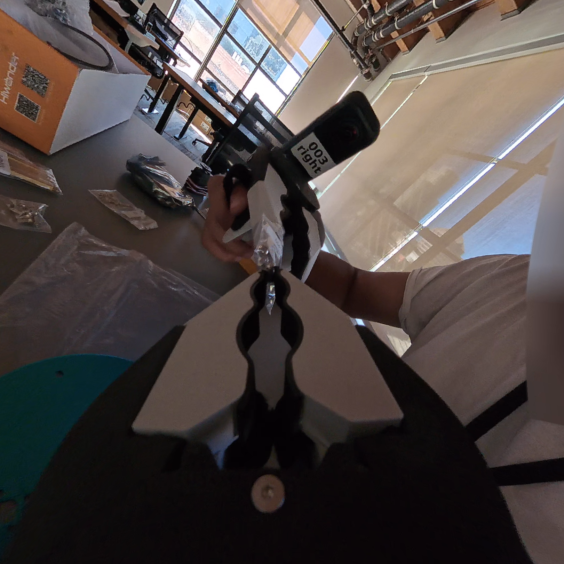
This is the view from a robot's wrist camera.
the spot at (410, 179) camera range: 9.8 feet
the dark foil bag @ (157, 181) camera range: 1.2 feet
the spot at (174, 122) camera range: 13.7 feet
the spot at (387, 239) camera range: 9.1 feet
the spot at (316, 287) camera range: 1.5 feet
